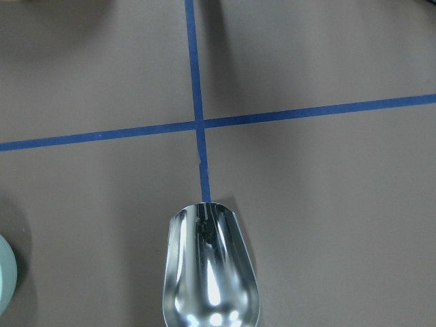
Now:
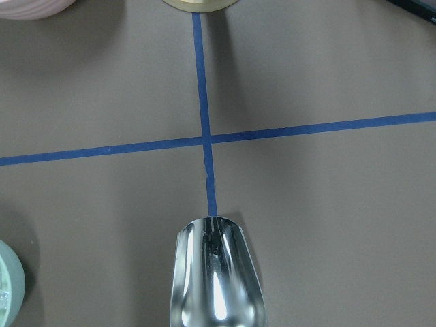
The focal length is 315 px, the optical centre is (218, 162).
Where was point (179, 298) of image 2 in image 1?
[172, 284]
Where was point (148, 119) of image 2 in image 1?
[139, 104]
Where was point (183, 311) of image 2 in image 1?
[176, 297]
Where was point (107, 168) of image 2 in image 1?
[98, 154]
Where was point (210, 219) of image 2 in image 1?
[204, 205]
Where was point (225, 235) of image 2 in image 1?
[218, 222]
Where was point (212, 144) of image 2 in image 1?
[206, 129]
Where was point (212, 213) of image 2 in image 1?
[205, 199]
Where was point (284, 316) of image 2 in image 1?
[279, 302]
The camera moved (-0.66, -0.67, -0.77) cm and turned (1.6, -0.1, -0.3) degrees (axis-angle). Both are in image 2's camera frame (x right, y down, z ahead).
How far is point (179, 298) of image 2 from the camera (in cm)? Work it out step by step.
Match in image 1: (172, 284)
Lens distortion: small
With the camera's turn undone = (172, 284) rotated by (-1.6, 0.1, 0.3) degrees = (171, 294)
Parallax in x = 171 - 179 = -8 px, too small to triangulate
Depth by eye: about 32.9 cm
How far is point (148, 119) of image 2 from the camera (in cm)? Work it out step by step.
Match in image 1: (139, 104)
Lens distortion: small
With the camera's turn undone = (139, 104) rotated by (-1.6, 0.1, 0.3) degrees = (140, 113)
Parallax in x = 140 - 148 = -8 px, too small to triangulate
Depth by eye: about 38.0 cm
